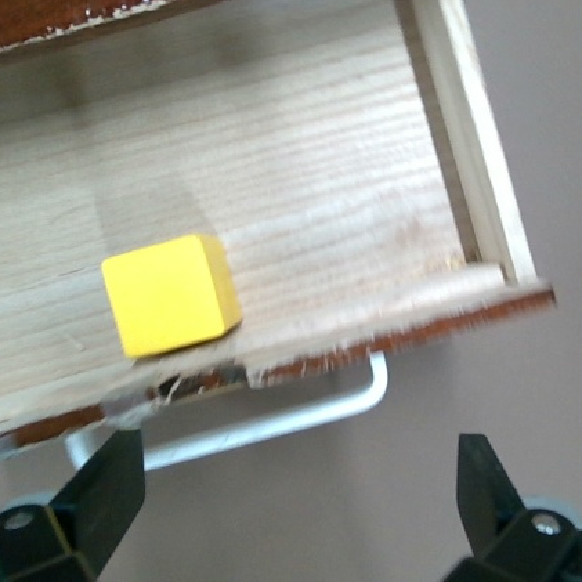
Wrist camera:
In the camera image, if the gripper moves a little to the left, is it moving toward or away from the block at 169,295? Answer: toward
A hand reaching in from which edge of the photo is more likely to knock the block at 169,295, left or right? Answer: left
